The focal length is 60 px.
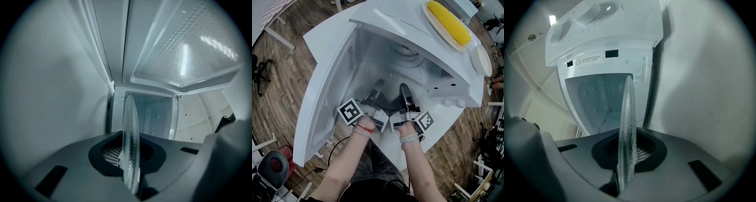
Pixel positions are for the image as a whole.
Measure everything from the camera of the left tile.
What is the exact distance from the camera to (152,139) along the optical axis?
6.6cm

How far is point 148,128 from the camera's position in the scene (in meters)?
0.353

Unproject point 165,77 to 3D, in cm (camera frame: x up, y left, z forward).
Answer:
(4.6, -7.7, 9.9)

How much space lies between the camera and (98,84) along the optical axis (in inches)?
3.62

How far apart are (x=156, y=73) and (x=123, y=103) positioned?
0.104 meters

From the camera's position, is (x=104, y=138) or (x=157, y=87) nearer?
(x=104, y=138)

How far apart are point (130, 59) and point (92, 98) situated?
0.072 m

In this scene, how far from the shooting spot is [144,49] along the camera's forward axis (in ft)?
0.157

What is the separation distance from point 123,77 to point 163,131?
257 millimetres

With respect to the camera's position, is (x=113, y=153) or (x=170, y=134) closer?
(x=113, y=153)

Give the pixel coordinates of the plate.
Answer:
(130, 134)

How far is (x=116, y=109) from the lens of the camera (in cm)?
14.9

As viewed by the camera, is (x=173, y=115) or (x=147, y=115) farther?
(x=147, y=115)

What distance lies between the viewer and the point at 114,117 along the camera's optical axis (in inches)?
5.74

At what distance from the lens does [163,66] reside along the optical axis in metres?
0.071

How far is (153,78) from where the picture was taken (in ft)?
0.365

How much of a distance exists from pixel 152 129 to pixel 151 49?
14.74 inches

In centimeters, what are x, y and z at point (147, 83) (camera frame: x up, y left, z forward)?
(3.9, -4.6, 12.1)
